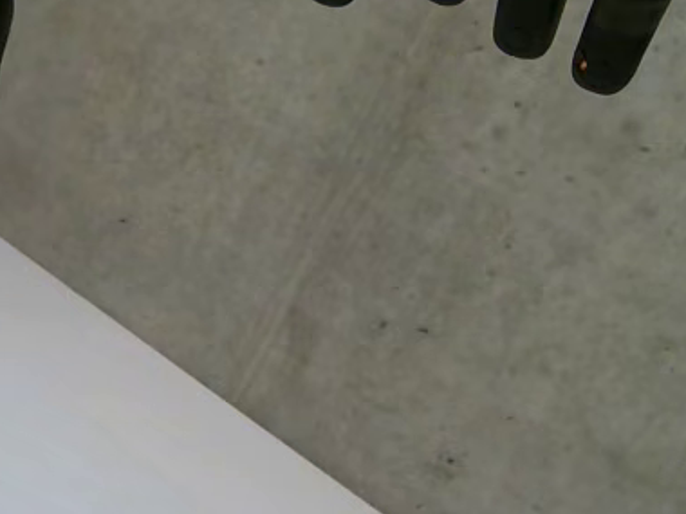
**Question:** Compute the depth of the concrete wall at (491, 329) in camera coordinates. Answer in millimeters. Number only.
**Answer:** 628

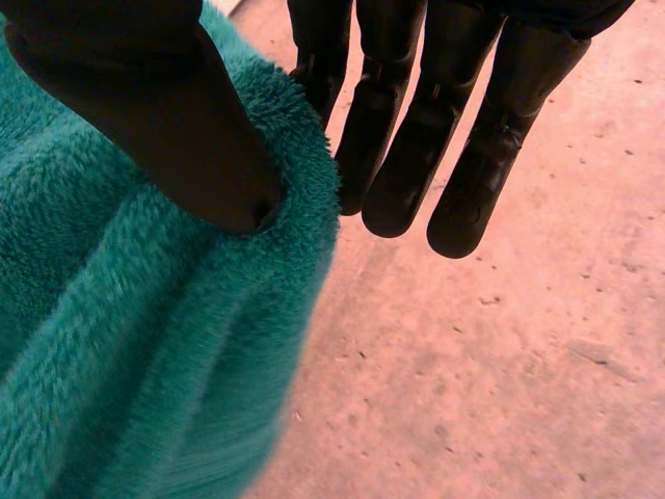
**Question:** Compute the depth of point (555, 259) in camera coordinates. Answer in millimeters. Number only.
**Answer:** 511

